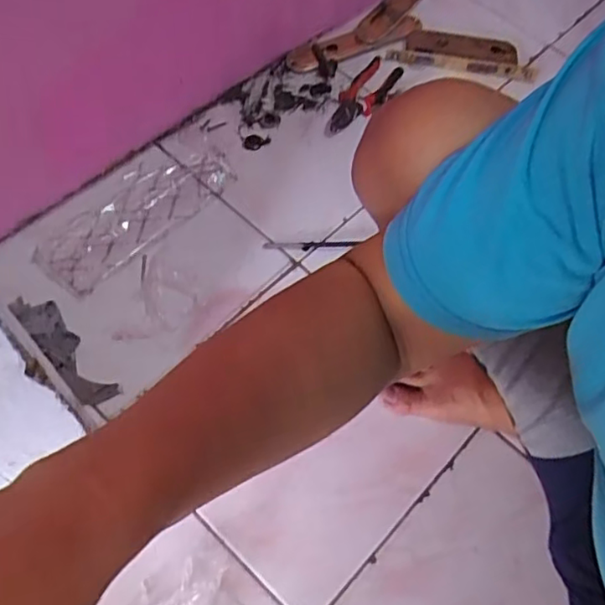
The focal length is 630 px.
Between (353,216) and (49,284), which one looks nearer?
(49,284)

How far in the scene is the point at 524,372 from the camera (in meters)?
0.451

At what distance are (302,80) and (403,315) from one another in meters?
0.693

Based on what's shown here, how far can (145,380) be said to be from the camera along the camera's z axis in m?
0.727

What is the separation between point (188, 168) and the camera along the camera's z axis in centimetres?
84.8

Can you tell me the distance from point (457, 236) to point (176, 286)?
0.502 metres

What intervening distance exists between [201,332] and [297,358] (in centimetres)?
44.5

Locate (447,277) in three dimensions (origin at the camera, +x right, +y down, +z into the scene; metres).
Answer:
(0.079, -0.013, 0.342)

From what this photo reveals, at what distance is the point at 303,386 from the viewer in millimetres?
320

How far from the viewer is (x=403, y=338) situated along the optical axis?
1.269 ft

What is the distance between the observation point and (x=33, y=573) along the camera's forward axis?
18.9 cm

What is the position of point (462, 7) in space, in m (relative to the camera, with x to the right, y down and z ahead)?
(0.272, -0.499, 1.067)

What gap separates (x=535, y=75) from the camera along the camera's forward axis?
1.021 m

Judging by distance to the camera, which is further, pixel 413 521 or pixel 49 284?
pixel 49 284

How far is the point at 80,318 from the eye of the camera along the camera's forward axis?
752 millimetres

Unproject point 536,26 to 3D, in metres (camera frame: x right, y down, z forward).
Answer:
(0.392, -0.463, 1.055)

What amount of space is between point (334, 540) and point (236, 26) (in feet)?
2.248

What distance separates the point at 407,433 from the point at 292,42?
672 mm

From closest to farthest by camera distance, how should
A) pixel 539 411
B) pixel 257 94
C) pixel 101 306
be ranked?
1. pixel 539 411
2. pixel 101 306
3. pixel 257 94

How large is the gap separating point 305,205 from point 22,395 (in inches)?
19.25

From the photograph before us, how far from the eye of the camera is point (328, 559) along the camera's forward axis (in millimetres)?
658

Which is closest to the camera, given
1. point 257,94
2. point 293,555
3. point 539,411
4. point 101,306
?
point 539,411

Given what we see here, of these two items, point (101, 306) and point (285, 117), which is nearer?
point (101, 306)
